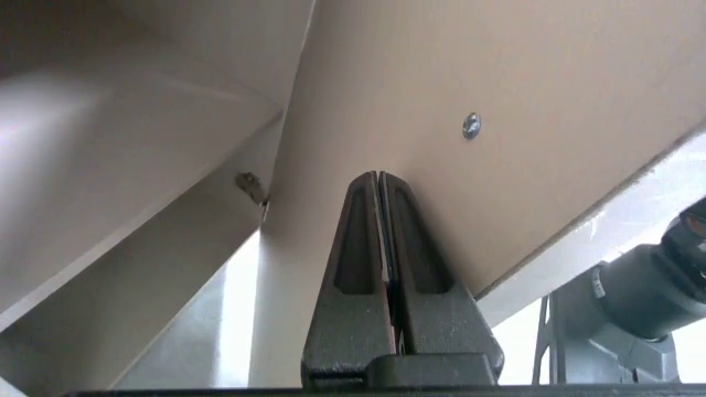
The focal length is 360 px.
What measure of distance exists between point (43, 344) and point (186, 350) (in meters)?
0.215

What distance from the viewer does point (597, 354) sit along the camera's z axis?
366 mm

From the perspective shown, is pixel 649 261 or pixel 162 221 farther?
pixel 162 221

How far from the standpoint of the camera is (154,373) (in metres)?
0.570

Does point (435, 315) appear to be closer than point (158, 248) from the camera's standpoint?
Yes

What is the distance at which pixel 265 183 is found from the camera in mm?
584

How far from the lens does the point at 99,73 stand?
15.14 inches

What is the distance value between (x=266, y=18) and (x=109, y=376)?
0.467 meters

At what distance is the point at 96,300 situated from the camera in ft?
1.569

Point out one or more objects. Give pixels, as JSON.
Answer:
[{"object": "screw", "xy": [470, 125]}]

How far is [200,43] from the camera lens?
456 millimetres

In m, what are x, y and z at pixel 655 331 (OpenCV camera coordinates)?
(0.321, 0.136, 0.372)

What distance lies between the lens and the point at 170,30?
45.8 centimetres

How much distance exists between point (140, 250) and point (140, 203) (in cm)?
29.3

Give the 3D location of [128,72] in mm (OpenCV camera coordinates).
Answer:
(-253, -148, 402)

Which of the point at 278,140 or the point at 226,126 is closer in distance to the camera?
the point at 226,126

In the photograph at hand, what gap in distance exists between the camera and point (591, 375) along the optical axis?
0.349 m

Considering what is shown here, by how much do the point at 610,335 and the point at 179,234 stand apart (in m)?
0.605
